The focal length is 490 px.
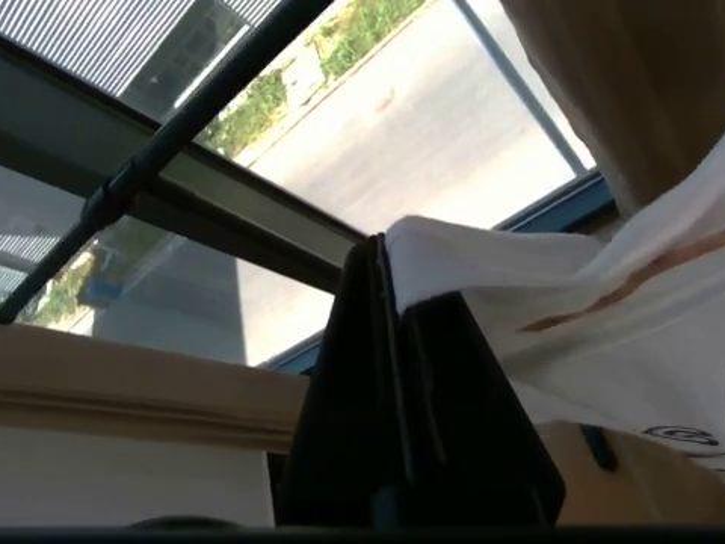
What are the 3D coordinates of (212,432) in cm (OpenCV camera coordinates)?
(-40.5, 43.2, 131.5)

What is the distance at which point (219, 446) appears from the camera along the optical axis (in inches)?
54.64

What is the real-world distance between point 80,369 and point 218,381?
0.344m

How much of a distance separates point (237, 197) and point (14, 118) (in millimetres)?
325

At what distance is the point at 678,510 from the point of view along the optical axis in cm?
106.9

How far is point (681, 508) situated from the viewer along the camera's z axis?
3.468ft

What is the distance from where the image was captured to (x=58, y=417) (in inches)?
41.66

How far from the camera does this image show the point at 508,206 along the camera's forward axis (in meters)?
1.485

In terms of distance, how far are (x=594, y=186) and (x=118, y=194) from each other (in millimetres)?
1334

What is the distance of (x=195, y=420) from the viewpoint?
1.261 metres

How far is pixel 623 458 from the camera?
1163mm

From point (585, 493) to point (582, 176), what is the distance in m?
0.844

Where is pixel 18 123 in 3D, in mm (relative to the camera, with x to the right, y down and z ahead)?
(-463, -201, 652)

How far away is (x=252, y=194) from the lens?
2.095 ft

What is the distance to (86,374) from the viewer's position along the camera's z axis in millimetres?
1066

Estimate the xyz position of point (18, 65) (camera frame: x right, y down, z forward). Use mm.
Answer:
(-455, -273, 639)
